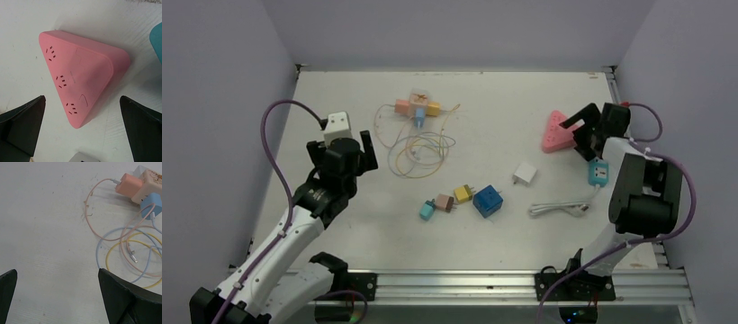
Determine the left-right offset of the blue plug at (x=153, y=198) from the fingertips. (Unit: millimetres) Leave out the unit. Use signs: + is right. 200
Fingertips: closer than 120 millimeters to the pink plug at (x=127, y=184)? no
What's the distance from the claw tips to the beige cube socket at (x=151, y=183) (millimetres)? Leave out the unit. 289
